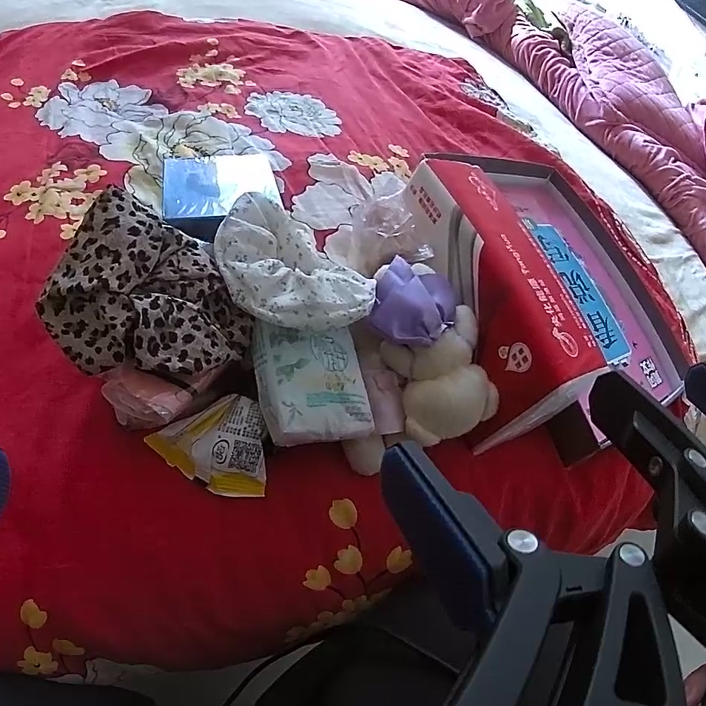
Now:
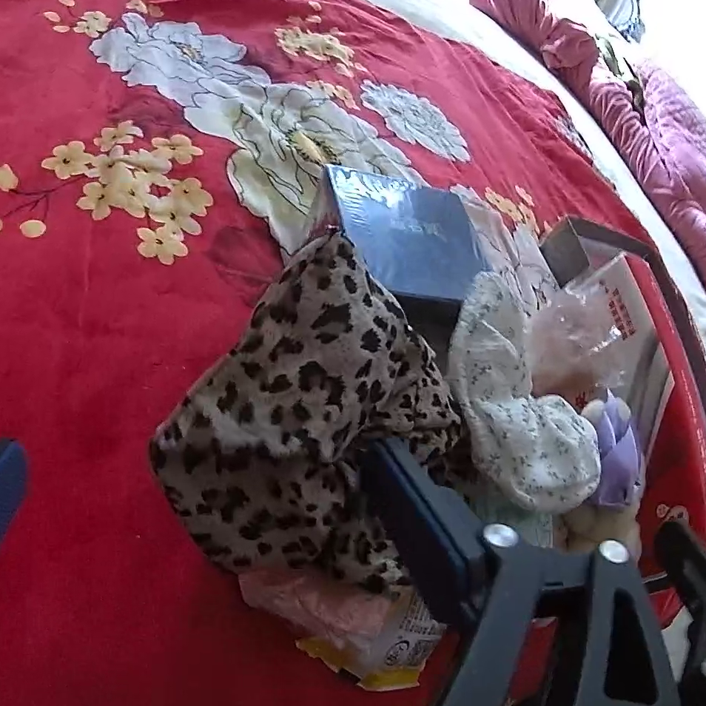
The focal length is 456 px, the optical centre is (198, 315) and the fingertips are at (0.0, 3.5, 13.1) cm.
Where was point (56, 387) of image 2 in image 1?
[12, 311]
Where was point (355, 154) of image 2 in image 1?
[227, 151]
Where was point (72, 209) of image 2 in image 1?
[22, 220]
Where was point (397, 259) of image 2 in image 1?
[197, 202]
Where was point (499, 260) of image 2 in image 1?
[349, 201]
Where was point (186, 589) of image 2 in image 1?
[82, 415]
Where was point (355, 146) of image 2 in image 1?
[228, 145]
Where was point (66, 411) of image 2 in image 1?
[18, 323]
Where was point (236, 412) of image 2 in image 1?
[69, 275]
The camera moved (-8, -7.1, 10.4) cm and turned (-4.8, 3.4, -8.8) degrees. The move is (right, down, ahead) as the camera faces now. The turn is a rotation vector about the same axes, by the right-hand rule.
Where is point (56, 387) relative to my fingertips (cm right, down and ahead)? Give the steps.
Same point in image 1: (12, 311)
Lens distortion: small
Corrected for the turn = (12, 311) rotated by (4.8, -3.4, 8.8) degrees = (-16, 241)
Parallax in y = 241 − 387 = -146 px
Pixels from centre = 241 − 315 = -74 px
Depth = (focal length × move down − pixels from centre × move ahead) / parallax = (456 × (-7.1) − (-74) × 10.4) / (-146) = (-3237.6 − (-769.6)) / (-146) = -2468 / (-146) = 16.9 cm
Right of the camera ≈ -5.5 cm
Down from the camera ≈ 2.8 cm
Offset = (right, down, depth) − fingertips = (-5.5, 2.8, 16.9) − (0.0, 3.5, 13.1) = (-5.5, -0.7, 3.8) cm
Between the fingers? no
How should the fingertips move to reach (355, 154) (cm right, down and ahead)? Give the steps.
Same point in image 1: (227, 151)
Lens distortion: too large to triangulate
Estimated depth ≈ 28.9 cm
Right of the camera ≈ 10.9 cm
Down from the camera ≈ -11.2 cm
Offset = (right, down, depth) − fingertips = (10.9, -11.2, 28.9) − (0.0, 3.5, 13.1) = (10.9, -14.7, 15.8) cm
Between the fingers? no
